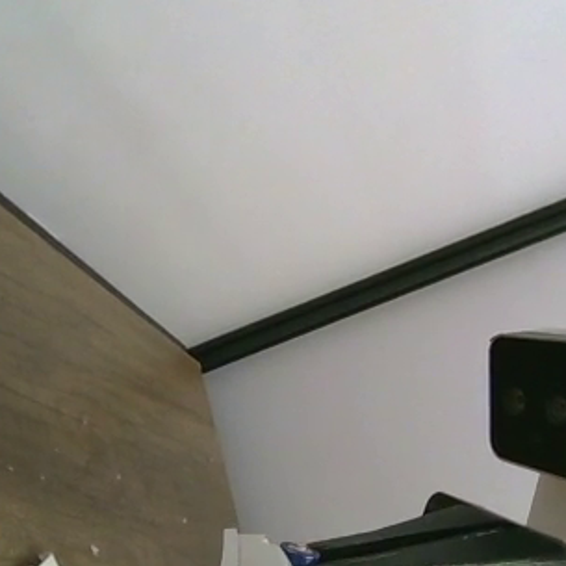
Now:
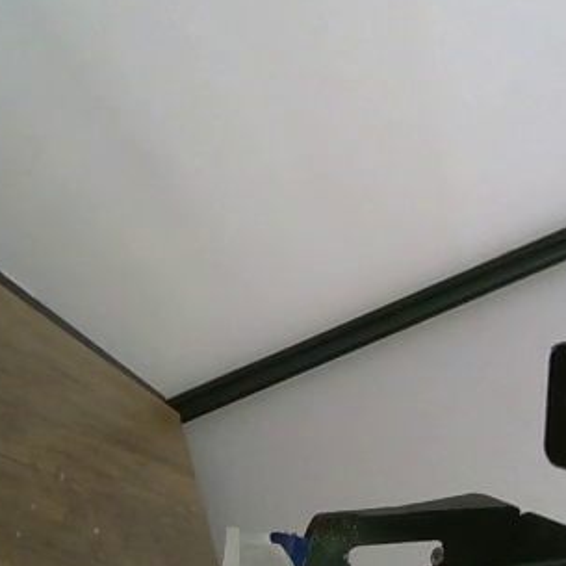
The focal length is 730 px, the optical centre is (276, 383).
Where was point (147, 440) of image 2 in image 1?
[168, 389]
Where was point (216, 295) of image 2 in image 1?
[241, 244]
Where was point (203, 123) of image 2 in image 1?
[236, 61]
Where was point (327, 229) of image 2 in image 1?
[357, 178]
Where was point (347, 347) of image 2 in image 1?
[371, 302]
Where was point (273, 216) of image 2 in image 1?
[303, 162]
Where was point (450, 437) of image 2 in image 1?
[472, 395]
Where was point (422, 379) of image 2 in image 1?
[446, 336]
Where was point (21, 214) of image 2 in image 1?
[46, 152]
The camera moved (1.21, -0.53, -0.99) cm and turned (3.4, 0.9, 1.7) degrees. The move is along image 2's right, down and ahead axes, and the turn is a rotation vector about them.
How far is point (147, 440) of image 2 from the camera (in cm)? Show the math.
In image 1: (168, 389)
Lens distortion: small
Corrected for the turn = (168, 389) rotated by (-3.4, -0.9, -1.7) degrees = (157, 436)
Shift in x = 157 - 147 = 10 px
Pixels from centre = 157 - 276 = -119 px
Depth = (focal length * move right - pixels from centre * move ahead) / shift = (730 * 1.21 - (-119) * (-0.99)) / 10 = (883.3 - 117.81) / 10 = 765.49 / 10 = 76.5 cm
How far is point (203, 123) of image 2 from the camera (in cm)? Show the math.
In image 1: (236, 61)
Lens distortion: small
Corrected for the turn = (236, 61) rotated by (-3.4, -0.9, -1.7) degrees = (217, 113)
Shift in x = 217 - 203 = 14 px
Pixels from centre = 217 - 276 = -59 px
Depth = (focal length * move right - pixels from centre * move ahead) / shift = (730 * 1.21 - (-59) * (-0.99)) / 14 = (883.3 - 58.41) / 14 = 824.89 / 14 = 58.9 cm
